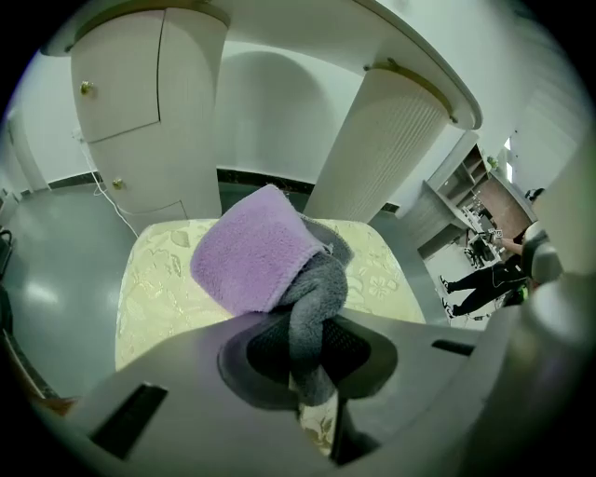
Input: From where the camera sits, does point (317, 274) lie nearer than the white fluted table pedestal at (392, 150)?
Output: yes
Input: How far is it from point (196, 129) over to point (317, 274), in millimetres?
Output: 436 mm
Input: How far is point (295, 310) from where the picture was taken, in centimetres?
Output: 8.3 cm
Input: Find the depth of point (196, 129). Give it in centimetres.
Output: 25.5 cm
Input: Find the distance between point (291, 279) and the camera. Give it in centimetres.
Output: 8.8 cm
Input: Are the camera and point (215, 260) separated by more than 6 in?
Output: no
